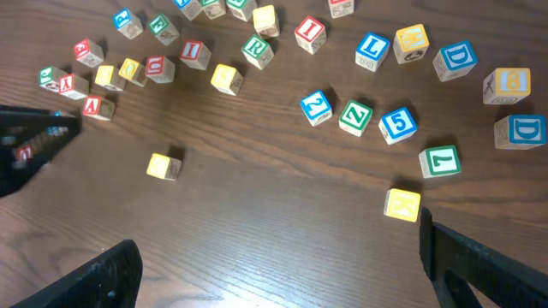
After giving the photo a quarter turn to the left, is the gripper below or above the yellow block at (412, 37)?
below
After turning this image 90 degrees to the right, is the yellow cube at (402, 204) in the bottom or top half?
bottom
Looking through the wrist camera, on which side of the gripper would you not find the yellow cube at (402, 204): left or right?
left
